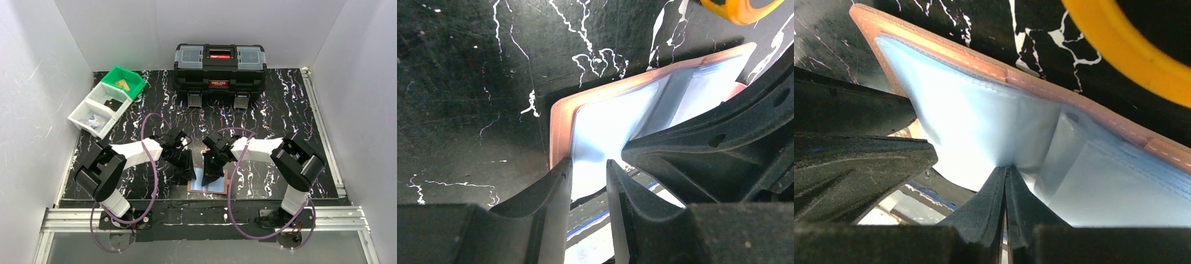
Operator: The gripper must shift which way to line up with the yellow tape measure at 1168,73, left or right?
Robot: With respect to the fingers, the yellow tape measure at 1168,73 is located on the right.
